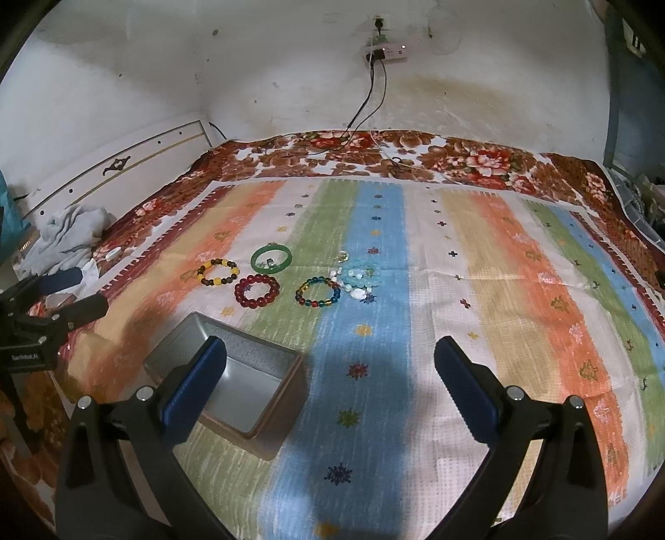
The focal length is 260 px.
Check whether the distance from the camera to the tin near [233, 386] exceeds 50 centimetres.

No.

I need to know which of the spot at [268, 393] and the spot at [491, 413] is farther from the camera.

The spot at [268, 393].

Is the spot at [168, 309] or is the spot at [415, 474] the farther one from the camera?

The spot at [168, 309].

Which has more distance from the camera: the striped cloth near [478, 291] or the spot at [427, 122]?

The spot at [427, 122].

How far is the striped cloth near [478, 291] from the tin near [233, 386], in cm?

36.2 centimetres.

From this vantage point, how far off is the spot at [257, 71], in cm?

93.0 centimetres.

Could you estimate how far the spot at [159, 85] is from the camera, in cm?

78.7 centimetres.

